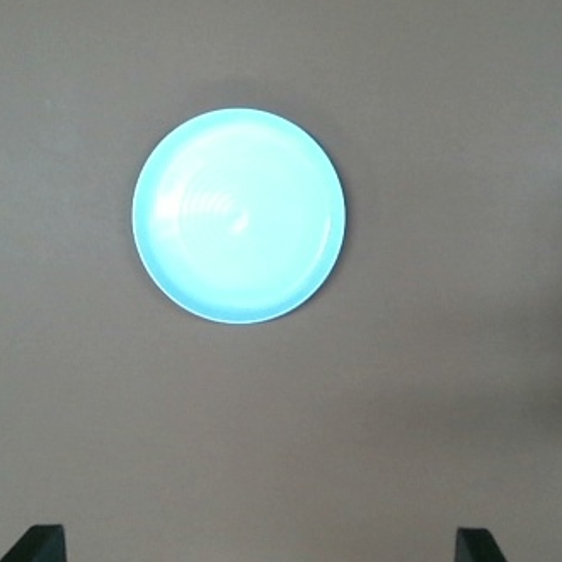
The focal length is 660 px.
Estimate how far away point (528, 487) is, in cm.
61.4
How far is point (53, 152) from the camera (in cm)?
59.2
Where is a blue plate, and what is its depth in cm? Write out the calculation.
Pixel: (237, 196)
Edges: (239, 109), (239, 322)
Size in the image = 322 - 109 = 213 px
Real size ~ 18.5 cm
Depth = focal length * real size / size in the image = 660 * 18.5 / 213 = 57.3 cm
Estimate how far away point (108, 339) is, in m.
0.61
